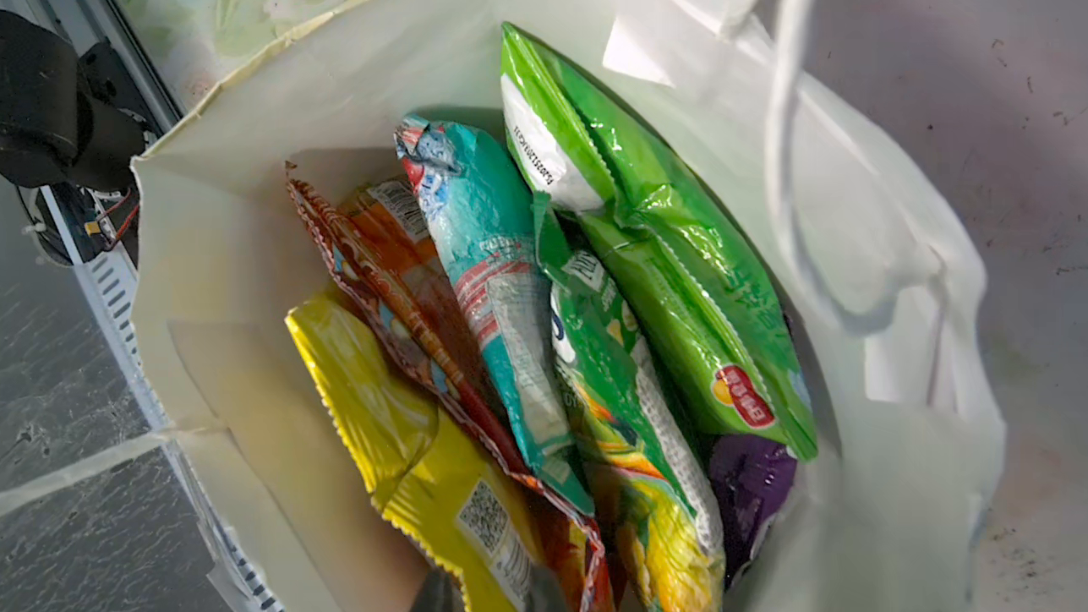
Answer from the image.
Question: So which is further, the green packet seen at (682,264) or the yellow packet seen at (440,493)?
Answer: Looks like the green packet.

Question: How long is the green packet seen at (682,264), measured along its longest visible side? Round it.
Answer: I'd say 17 cm.

